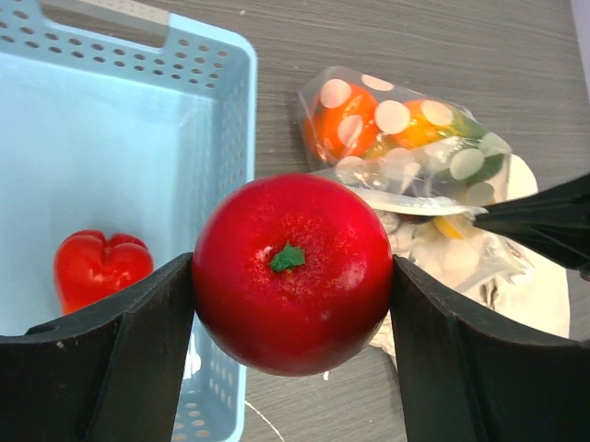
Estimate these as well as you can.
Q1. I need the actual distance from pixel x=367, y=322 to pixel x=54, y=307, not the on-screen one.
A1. 26 cm

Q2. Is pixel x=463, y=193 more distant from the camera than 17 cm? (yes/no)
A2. Yes

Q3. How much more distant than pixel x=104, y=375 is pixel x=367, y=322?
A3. 5 cm

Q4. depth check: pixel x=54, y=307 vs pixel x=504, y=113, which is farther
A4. Pixel x=504, y=113

